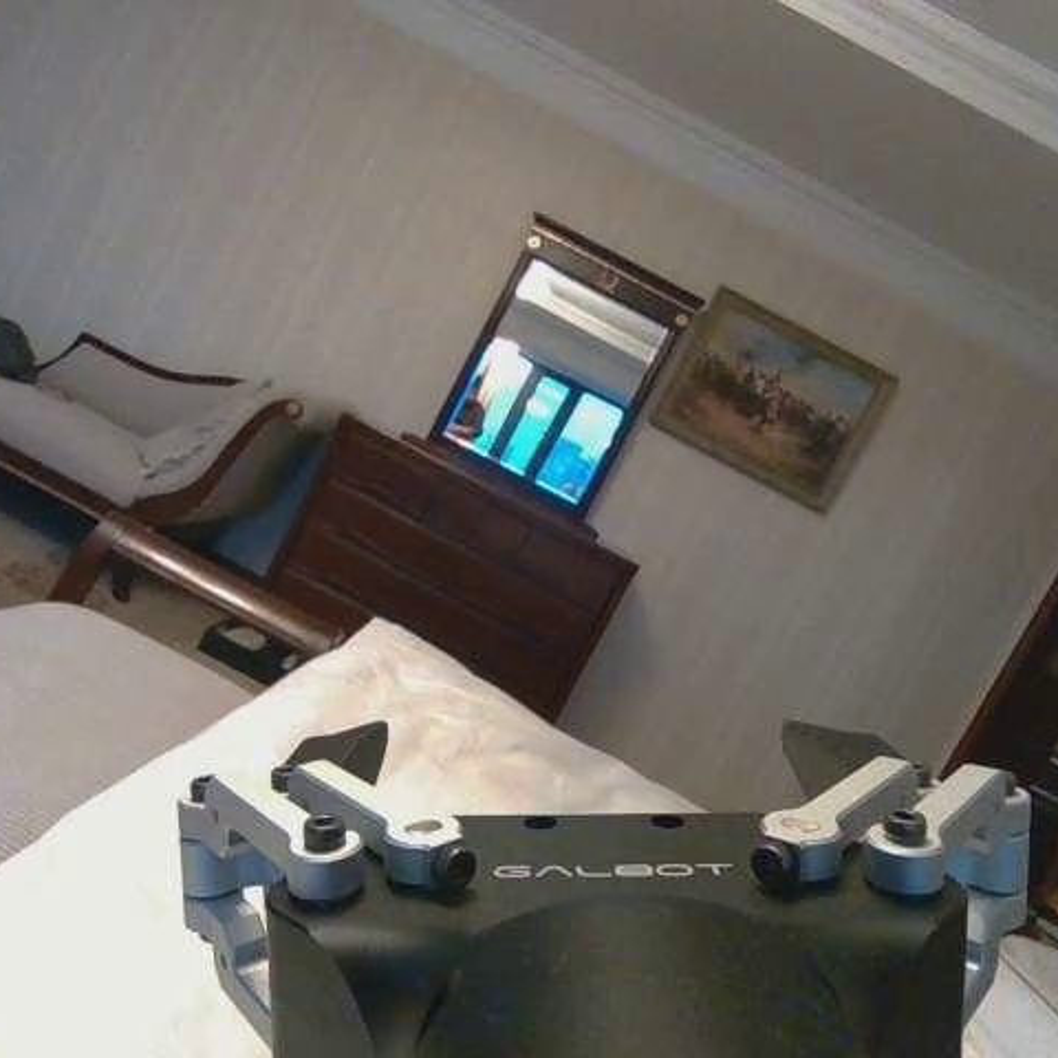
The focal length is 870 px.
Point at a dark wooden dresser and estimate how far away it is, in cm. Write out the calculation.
Location: (400, 538)
Opposite edges: (310, 497), (592, 647)
Span in the image = √((592 − 310)² + (647 − 497)²) = 319 px
Actual span ≈ 109.3 cm
Distance from the camera = focal length × actual span ÷ span in the image = 870 × 109.3 ÷ 319 = 298.1 cm
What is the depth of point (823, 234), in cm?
333.3
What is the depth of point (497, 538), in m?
2.956
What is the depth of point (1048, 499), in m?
3.402
